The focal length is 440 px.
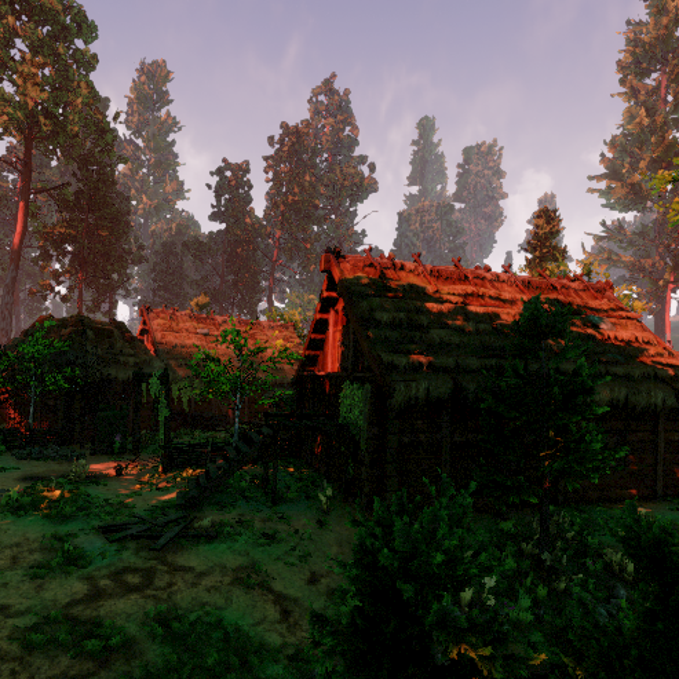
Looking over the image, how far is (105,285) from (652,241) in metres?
88.4

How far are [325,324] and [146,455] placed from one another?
961 cm

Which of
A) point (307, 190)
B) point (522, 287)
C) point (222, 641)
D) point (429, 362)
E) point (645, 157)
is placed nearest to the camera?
point (222, 641)

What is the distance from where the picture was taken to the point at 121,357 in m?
22.6

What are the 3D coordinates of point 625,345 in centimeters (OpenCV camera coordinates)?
(1002, 27, 1651)

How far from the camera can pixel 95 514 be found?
405 inches

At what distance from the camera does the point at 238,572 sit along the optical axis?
26.9ft

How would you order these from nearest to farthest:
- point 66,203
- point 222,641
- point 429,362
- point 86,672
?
point 86,672 → point 222,641 → point 429,362 → point 66,203

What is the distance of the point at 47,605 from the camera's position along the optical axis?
6.30 metres

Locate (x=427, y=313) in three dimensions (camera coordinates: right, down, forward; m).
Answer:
(2.74, -0.78, 14.46)

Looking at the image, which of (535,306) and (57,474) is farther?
(57,474)

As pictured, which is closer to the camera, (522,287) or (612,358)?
(612,358)

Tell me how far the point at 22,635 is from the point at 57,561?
2.29 m

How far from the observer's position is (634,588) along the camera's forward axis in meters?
10.1

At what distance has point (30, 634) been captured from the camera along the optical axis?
5.47 m

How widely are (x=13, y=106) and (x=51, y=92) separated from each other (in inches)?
199

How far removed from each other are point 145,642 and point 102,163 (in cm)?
6480

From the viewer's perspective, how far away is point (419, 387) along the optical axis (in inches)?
457

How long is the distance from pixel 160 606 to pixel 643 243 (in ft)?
318

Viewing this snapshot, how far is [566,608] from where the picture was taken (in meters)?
9.32

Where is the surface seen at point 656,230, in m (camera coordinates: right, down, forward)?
(51.88, -17.58, 79.26)

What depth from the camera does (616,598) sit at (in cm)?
955

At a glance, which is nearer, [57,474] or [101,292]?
[57,474]
